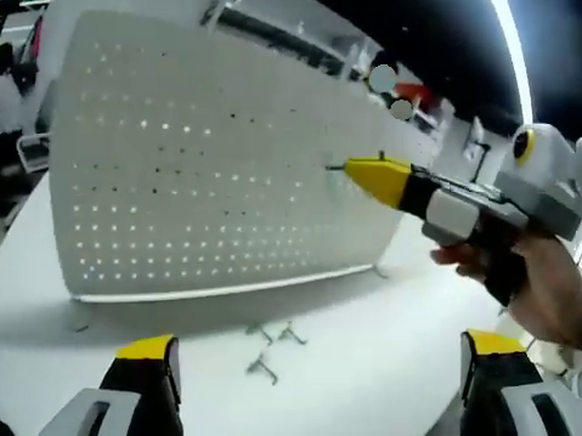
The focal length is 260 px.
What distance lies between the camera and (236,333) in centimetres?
35.2

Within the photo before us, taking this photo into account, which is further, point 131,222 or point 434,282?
point 434,282

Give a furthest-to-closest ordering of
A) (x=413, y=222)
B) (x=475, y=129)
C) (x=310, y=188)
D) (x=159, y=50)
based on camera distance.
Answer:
(x=475, y=129)
(x=413, y=222)
(x=310, y=188)
(x=159, y=50)

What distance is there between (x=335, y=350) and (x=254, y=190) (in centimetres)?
28.0

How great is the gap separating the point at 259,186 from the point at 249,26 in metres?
2.40

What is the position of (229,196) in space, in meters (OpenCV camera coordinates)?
(-0.084, -0.029, 0.342)

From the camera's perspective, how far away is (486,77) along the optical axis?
2.69m

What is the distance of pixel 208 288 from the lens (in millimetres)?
403

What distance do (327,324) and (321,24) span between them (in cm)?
335.8

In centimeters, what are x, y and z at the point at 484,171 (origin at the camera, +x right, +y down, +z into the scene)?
(402.1, -98.3, 425.4)

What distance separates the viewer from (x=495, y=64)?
2.27 metres

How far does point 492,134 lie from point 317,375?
603.8 centimetres

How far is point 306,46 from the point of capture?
90.14 inches

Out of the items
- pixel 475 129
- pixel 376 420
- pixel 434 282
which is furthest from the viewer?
pixel 475 129

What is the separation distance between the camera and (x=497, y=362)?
57mm

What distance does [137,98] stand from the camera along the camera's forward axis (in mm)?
217

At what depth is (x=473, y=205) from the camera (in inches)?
4.84

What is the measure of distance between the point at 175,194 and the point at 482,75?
4.47 metres

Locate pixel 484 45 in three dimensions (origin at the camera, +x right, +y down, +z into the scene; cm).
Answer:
(237.9, -222.9, 202.3)

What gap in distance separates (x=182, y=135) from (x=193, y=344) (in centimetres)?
26.8

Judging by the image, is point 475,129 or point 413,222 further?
point 475,129

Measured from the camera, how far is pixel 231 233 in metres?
0.37
